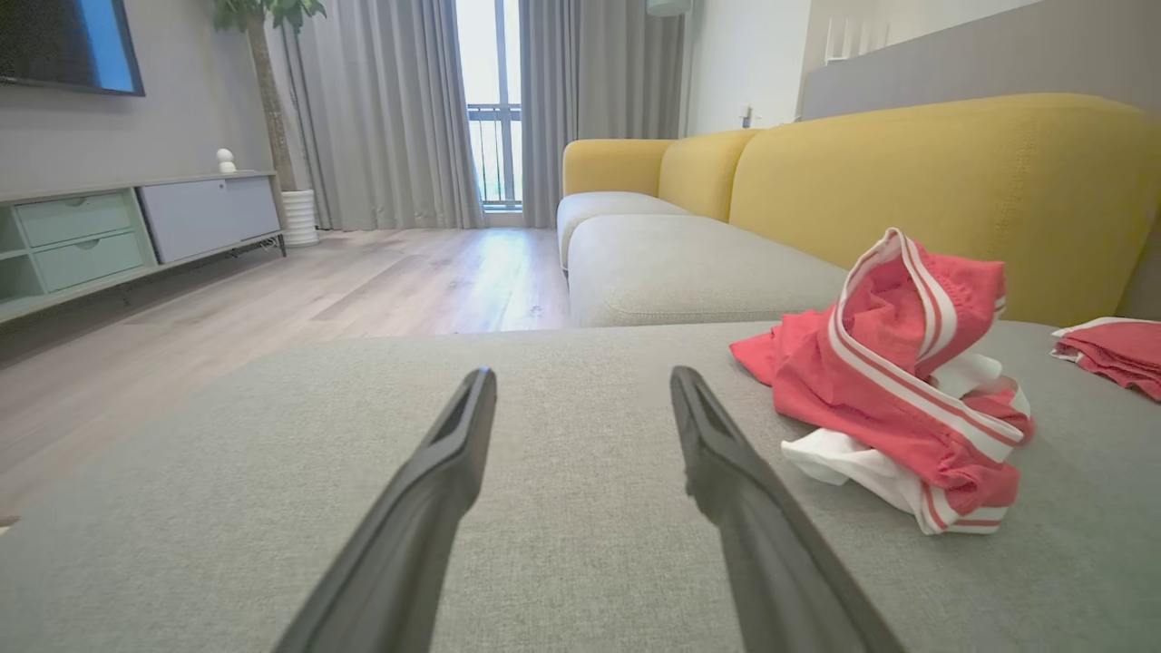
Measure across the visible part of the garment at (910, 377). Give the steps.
Physical size ≈ 14.8 cm
Edge pixels: (843, 285), (1006, 507)
Size in the image = √((1006 − 843)² + (507 − 285)²) = 275 px
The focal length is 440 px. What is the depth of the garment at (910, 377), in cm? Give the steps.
Distance = focal length × physical size / size in the image = 440 × 14.8 / 275 = 23.7 cm
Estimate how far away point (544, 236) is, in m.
3.35
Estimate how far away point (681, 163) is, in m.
2.31
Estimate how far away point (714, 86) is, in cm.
273.1
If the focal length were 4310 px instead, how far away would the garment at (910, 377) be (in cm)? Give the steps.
Distance = focal length × physical size / size in the image = 4310 × 14.8 / 275 = 232.0 cm
